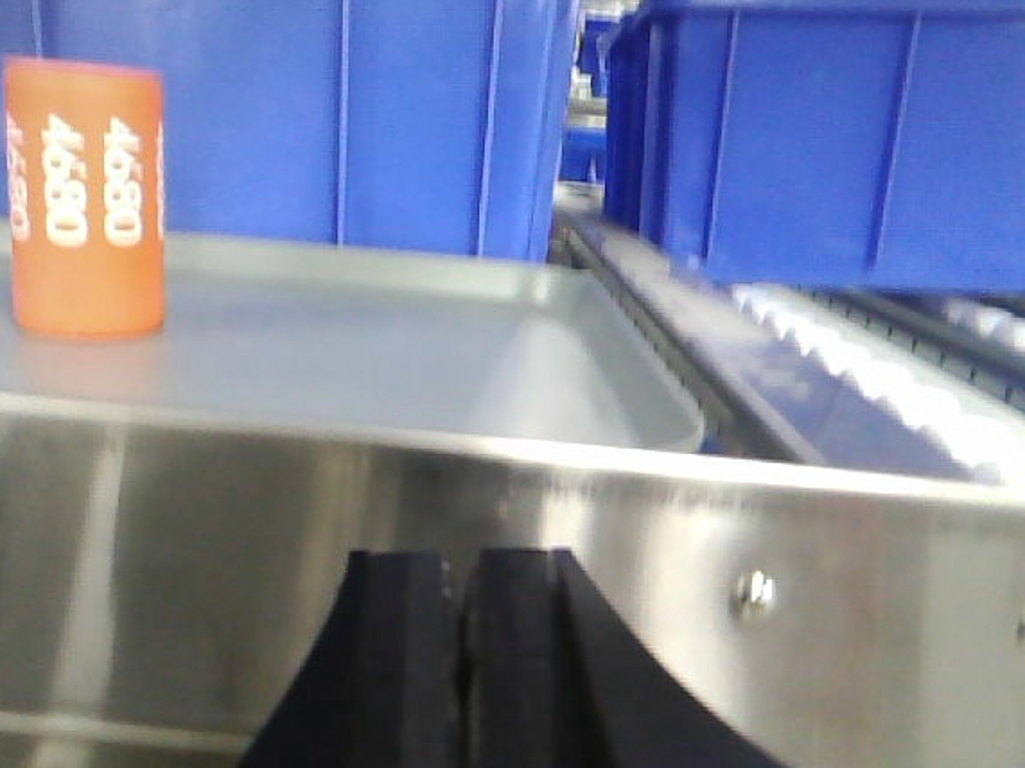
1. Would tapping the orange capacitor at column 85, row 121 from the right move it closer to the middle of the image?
no
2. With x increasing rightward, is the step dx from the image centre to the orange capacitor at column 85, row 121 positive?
no
